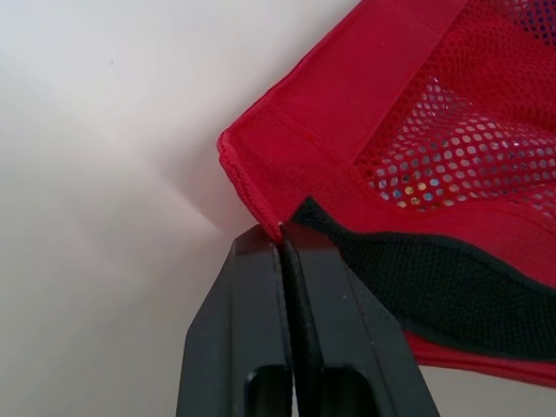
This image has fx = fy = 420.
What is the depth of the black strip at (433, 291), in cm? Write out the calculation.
True size ≈ 2.4 cm
Edge pixels: (420, 333), (451, 239)
Size in pixels = √((451 - 420)² + (333 - 239)²) = 99 px
Depth = focal length · true size / size in pixels = 420 · 2.4 / 99 = 10.2 cm
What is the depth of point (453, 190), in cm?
12.5
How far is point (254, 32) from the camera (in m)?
0.144
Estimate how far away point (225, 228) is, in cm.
11.4
